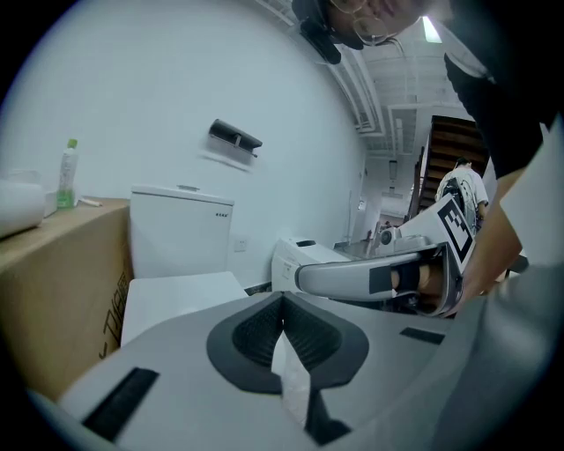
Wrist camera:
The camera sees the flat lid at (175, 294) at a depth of 0.30 m.
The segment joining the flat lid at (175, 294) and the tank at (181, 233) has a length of 0.19 m.
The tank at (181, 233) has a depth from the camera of 0.38 m.
